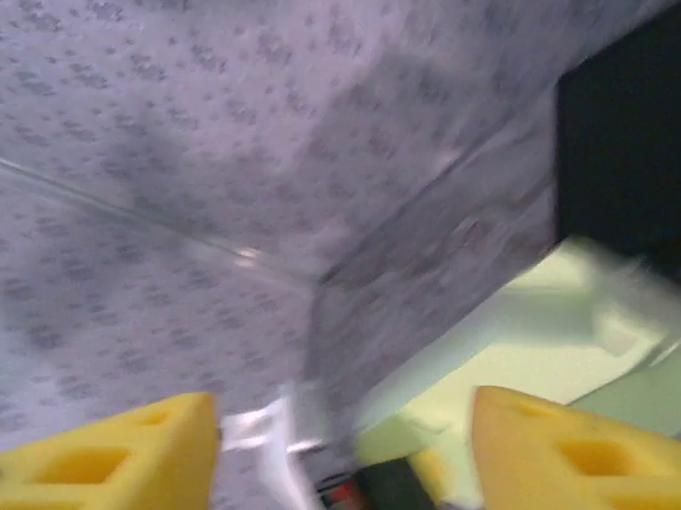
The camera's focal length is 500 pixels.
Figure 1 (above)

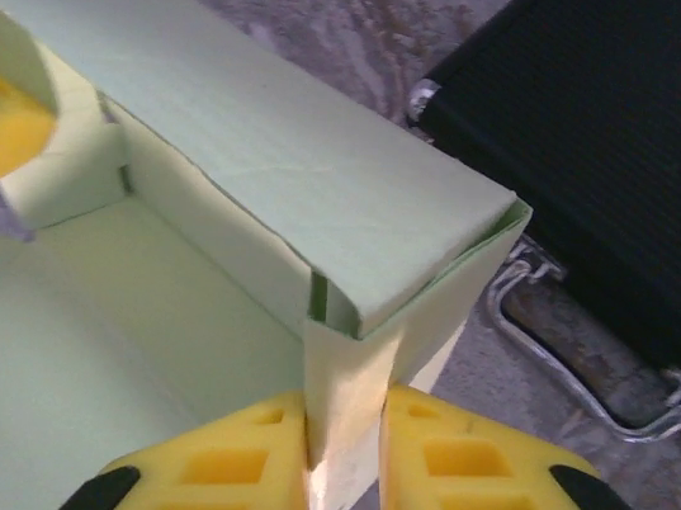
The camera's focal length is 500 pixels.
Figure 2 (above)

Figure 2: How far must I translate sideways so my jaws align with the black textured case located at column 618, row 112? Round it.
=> right by 5 in
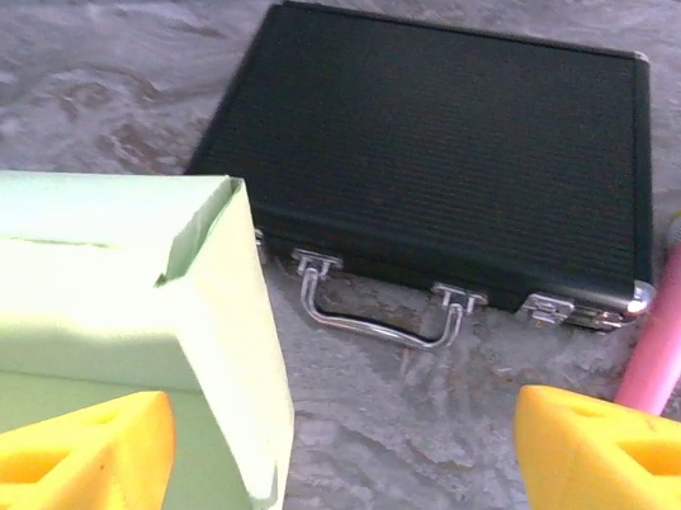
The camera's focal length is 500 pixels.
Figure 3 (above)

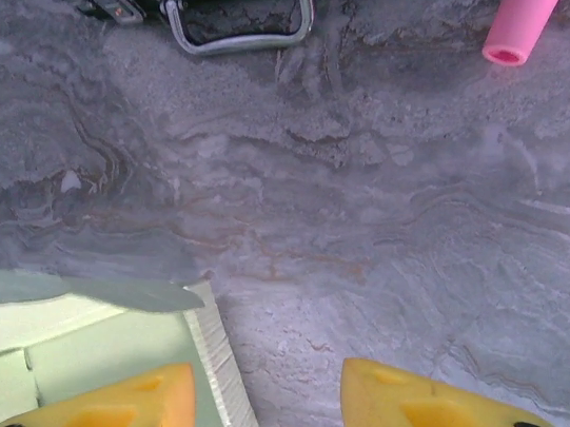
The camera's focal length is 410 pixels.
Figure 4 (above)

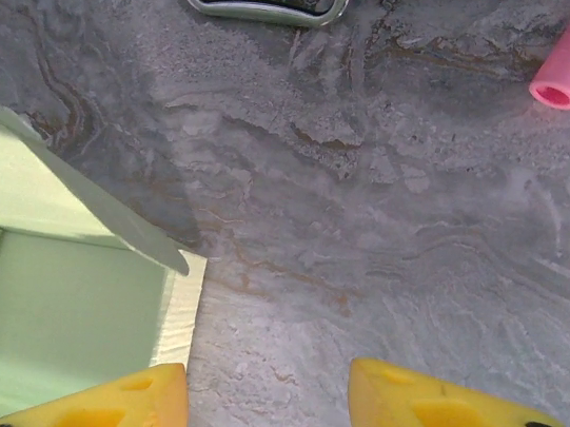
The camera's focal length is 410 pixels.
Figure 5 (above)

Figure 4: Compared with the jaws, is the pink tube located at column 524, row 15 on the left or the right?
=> right
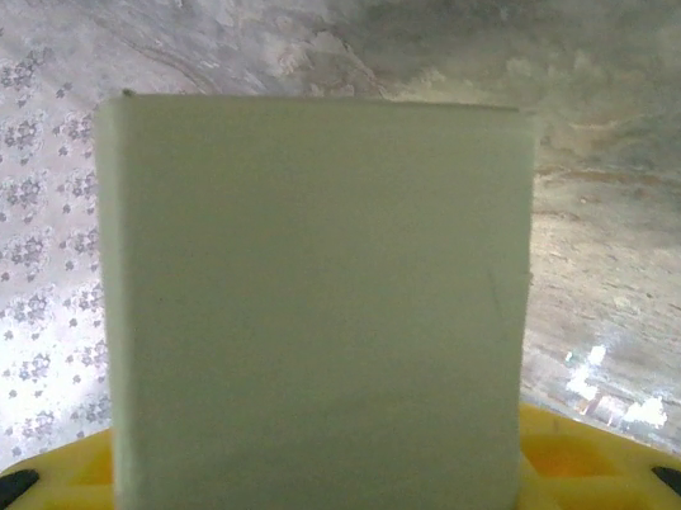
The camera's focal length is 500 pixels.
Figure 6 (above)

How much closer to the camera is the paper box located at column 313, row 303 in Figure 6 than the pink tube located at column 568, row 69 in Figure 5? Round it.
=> 5 in
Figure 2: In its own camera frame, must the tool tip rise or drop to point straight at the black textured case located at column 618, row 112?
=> up
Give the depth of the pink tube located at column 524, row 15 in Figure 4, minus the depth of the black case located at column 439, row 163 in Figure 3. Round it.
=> -5 in
